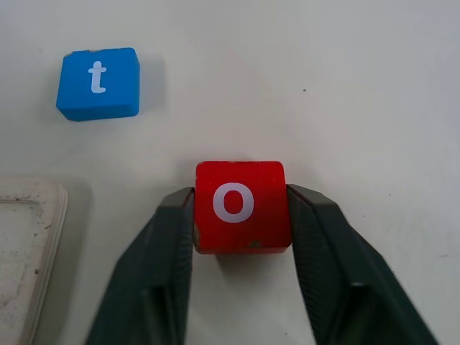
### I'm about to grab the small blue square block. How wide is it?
3.2cm

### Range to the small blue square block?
11.9cm

